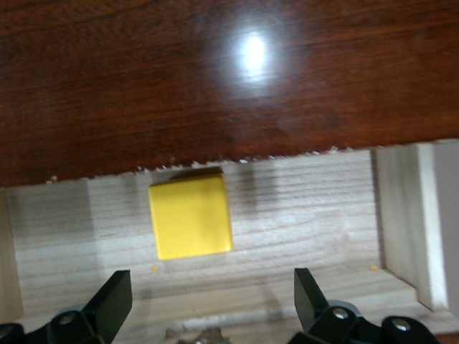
Are my fingertips within 0.02 m of the small bright yellow block at pixel (191, 217)? No.
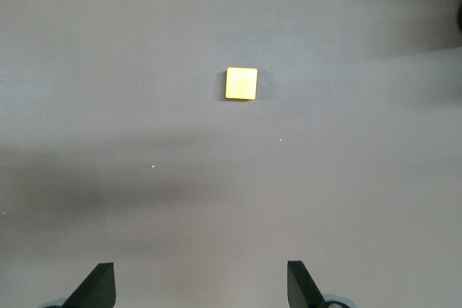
Are my fingertips within 0.2 m of the block at pixel (242, 84)? No.
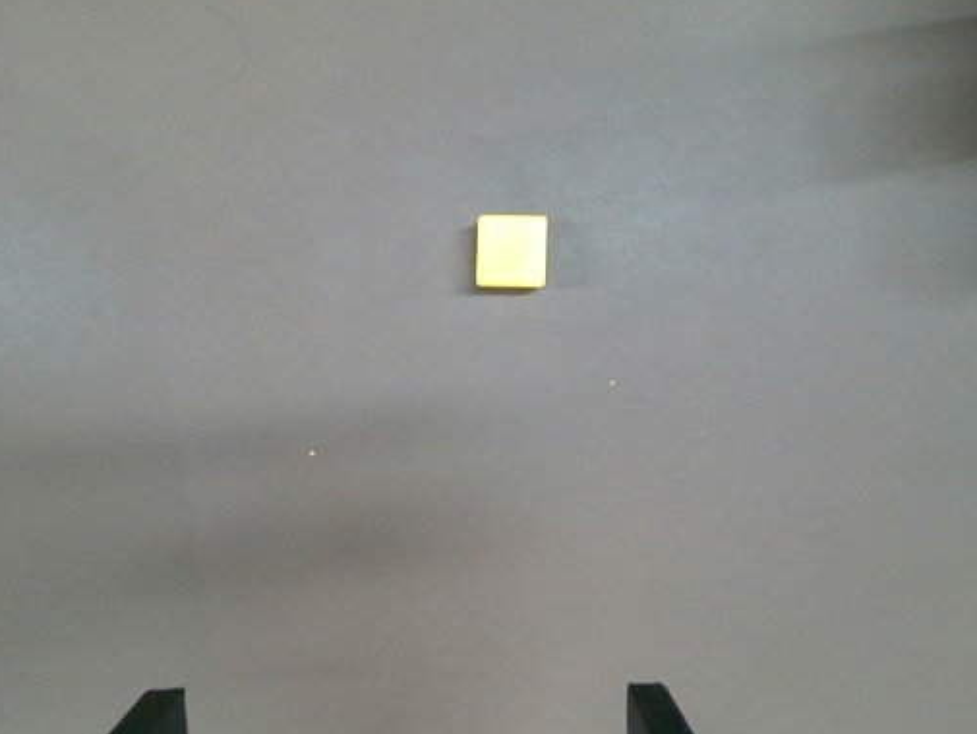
Are my fingertips within 0.2 m of the yellow block at pixel (513, 252)? No.
